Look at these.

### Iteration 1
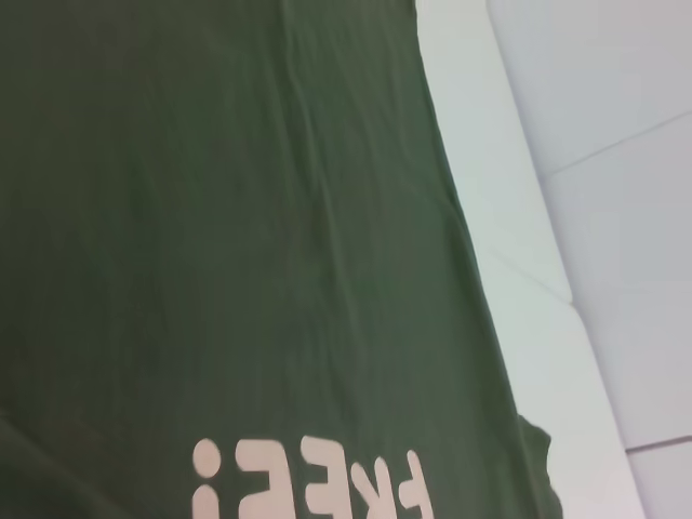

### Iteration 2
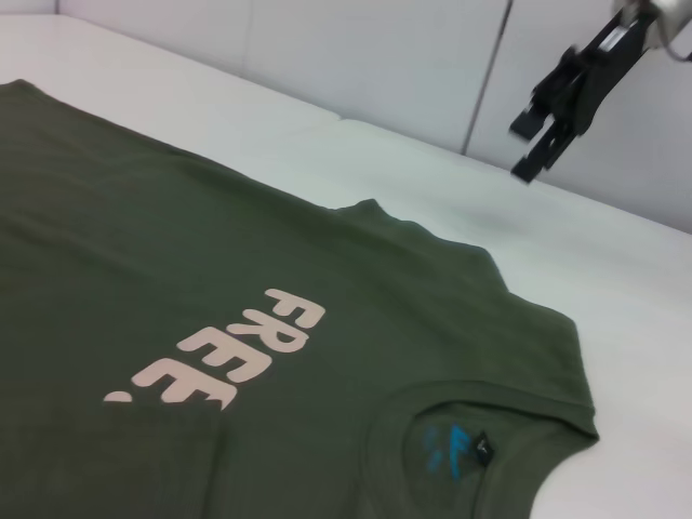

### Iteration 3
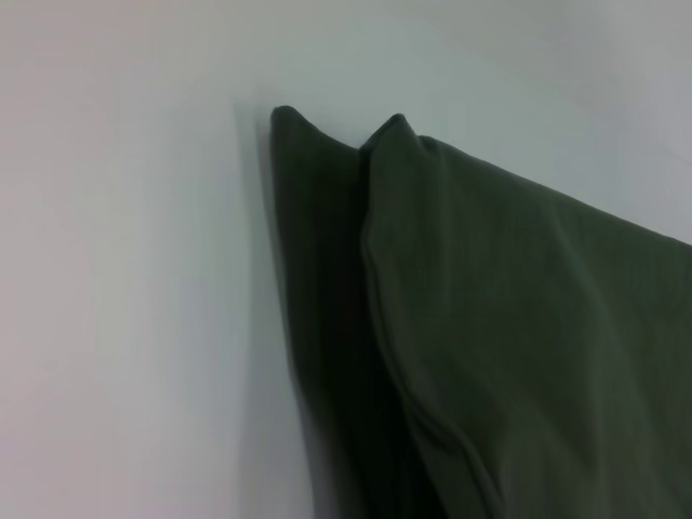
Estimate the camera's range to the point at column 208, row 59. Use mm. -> 259
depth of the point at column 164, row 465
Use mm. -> 177
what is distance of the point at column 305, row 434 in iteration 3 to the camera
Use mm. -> 209
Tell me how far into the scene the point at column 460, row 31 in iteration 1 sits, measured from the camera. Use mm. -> 798
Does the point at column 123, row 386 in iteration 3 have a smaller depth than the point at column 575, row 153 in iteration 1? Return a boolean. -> True
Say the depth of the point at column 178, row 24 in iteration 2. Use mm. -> 1000
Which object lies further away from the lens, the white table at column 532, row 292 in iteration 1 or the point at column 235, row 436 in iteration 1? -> white table at column 532, row 292 in iteration 1
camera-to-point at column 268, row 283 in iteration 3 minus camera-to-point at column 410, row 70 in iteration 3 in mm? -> -120
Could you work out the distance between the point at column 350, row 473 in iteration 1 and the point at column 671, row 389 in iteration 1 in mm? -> 563
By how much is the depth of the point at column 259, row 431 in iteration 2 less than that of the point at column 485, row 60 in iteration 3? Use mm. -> 60
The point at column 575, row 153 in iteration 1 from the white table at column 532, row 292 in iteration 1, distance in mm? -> 272
